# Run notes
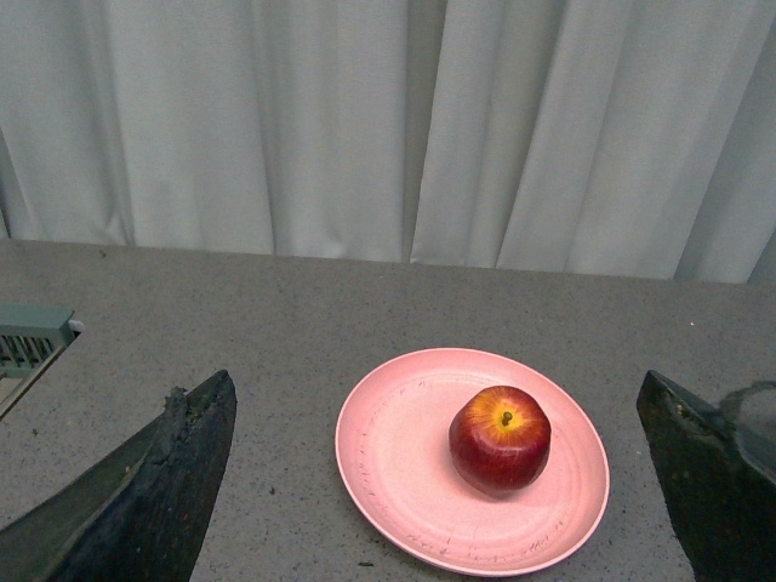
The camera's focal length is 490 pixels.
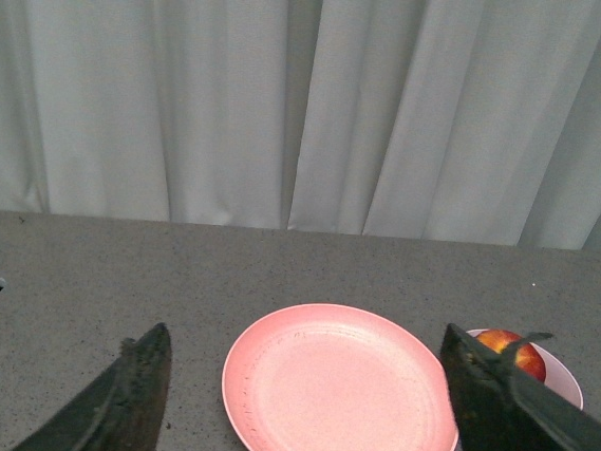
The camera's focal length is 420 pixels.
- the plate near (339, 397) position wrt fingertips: Right 68 millimeters, down 265 millimeters and forward 219 millimeters.
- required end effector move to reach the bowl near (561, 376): Right 292 millimeters, down 245 millimeters and forward 226 millimeters.
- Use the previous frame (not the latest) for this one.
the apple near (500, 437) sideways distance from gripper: Right 74 millimeters.
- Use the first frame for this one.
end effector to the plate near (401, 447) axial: 223 millimeters.
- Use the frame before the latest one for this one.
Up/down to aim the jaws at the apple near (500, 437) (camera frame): Down.
